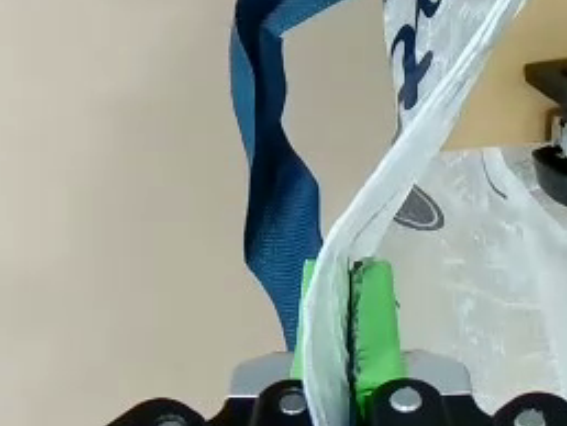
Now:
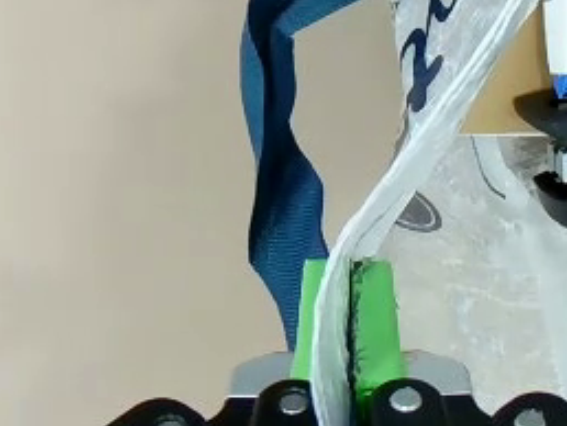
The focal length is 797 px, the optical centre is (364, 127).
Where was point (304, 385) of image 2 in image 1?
[301, 385]
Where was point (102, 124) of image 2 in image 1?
[99, 123]
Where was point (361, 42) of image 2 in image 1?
[357, 42]
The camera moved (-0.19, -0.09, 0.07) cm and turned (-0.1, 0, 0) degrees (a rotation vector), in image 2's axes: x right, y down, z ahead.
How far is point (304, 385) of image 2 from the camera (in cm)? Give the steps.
Match in image 1: (301, 385)
Lens distortion: too large to triangulate
Depth ~ 11.2 cm
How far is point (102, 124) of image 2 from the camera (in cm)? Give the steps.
Match in image 1: (99, 123)
Lens distortion: too large to triangulate
Depth ~ 37.5 cm
